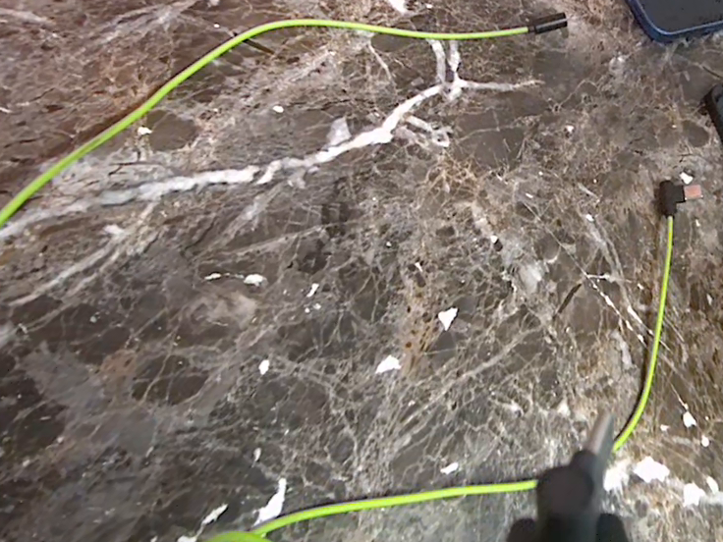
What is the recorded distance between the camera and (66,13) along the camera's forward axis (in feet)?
0.911

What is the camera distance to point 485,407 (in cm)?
25.3

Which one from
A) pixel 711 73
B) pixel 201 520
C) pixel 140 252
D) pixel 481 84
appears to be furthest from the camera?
pixel 711 73

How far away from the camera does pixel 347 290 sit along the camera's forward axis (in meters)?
0.259

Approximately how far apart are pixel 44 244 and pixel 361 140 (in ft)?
0.354

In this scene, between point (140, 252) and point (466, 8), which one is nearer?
point (140, 252)

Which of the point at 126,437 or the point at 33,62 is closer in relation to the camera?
the point at 126,437

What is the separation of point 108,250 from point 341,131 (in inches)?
3.51

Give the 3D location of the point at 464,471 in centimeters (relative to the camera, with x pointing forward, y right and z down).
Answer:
(24.4, 3.8, 6.5)

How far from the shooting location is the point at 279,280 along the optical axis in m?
0.257

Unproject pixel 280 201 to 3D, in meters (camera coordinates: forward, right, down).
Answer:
(0.266, -0.027, -0.026)

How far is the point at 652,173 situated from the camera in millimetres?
305

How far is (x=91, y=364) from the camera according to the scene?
23.9cm

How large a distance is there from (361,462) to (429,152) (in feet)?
0.388

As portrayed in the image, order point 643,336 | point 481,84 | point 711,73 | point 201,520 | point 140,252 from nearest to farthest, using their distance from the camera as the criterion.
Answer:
point 201,520
point 140,252
point 643,336
point 481,84
point 711,73

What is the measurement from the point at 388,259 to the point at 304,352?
44 mm

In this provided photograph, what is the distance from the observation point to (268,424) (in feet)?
0.788

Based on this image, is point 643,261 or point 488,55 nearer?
point 643,261

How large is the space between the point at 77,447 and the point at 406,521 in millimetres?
98

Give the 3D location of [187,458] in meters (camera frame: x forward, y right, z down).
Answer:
(0.234, -0.047, 0.051)

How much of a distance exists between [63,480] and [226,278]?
0.222 feet

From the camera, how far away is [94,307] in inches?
9.63

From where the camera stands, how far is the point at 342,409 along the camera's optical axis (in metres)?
0.245
